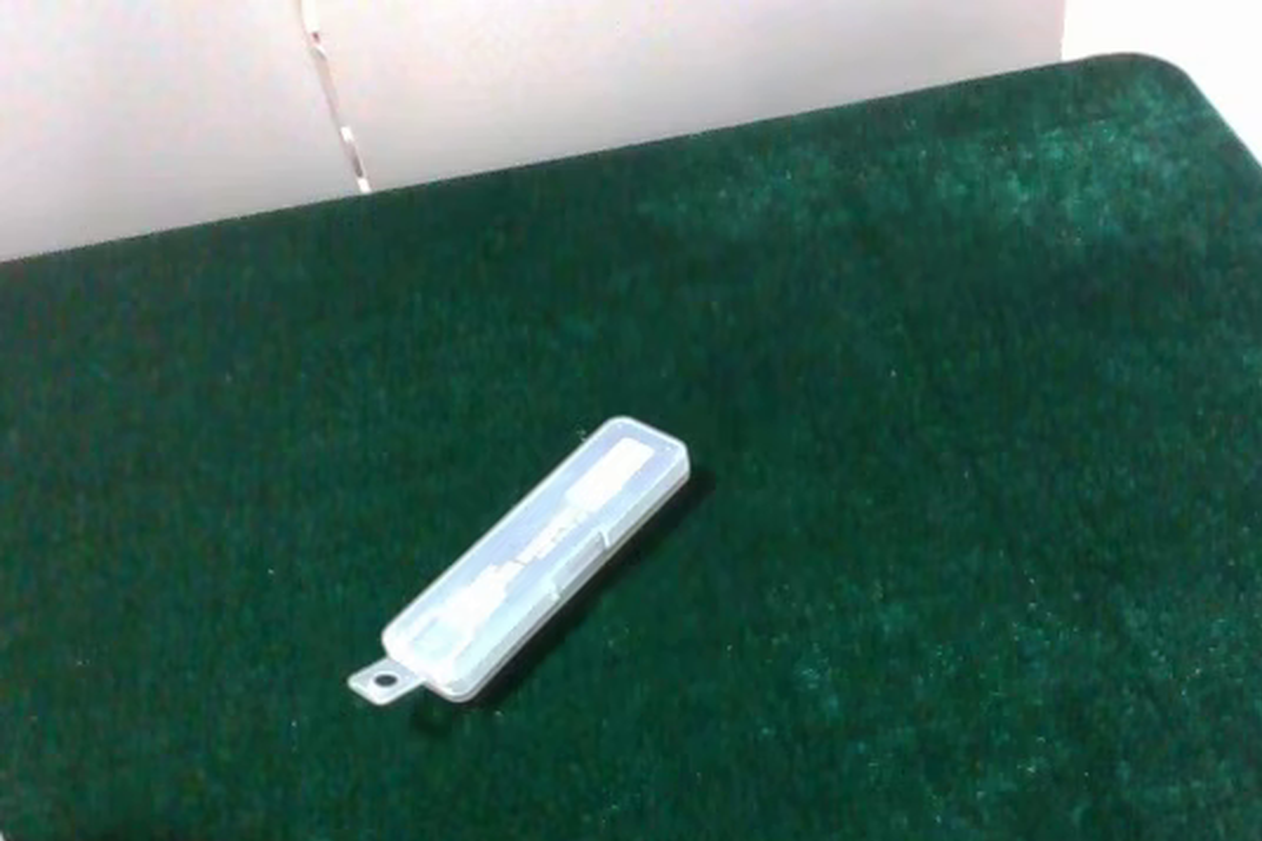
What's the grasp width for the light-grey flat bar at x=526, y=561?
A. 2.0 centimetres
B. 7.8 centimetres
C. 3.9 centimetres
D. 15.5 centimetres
C
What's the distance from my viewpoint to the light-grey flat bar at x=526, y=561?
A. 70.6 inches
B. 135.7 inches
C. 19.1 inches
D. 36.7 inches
C
